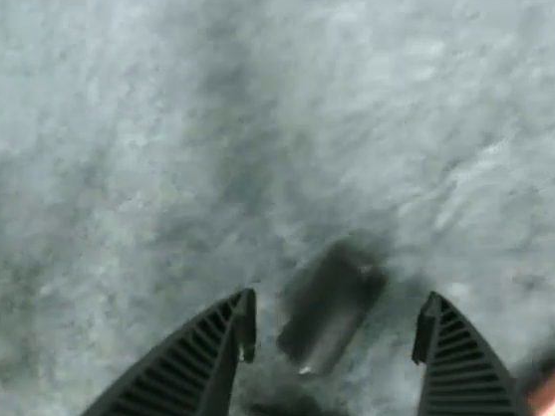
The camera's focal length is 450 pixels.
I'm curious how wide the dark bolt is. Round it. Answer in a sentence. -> The real-world width of the dark bolt is close to 2 centimetres.
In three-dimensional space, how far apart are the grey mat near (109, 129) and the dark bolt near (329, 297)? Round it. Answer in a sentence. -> The segment joining the grey mat and the dark bolt has a length of 11 centimetres.
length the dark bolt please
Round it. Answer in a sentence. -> Taking its longest dimension, the dark bolt measures about 4 centimetres.
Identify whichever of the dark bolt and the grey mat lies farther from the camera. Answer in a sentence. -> Checking the dark bolt against the grey mat, the farther from the camera turns out to be the grey mat.
